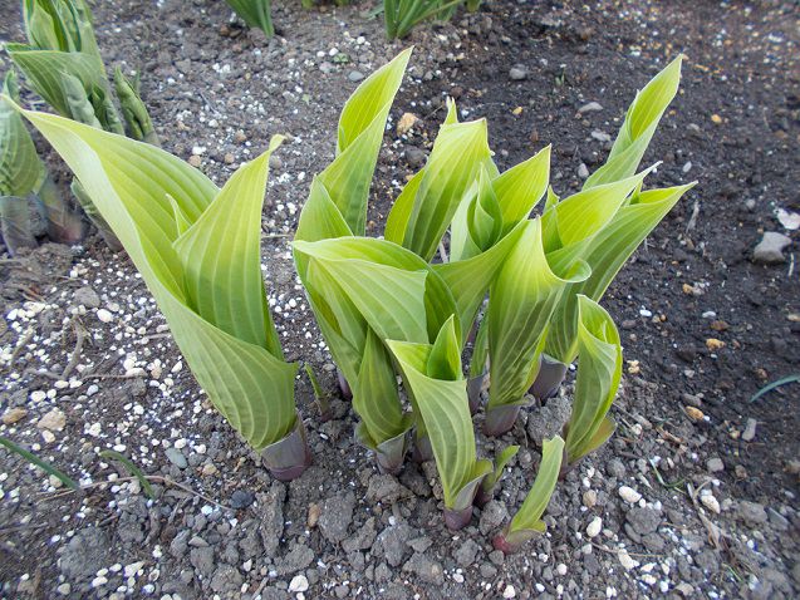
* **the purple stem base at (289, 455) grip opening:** 2.2 centimeters.
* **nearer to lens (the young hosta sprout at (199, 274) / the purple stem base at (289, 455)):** The young hosta sprout.
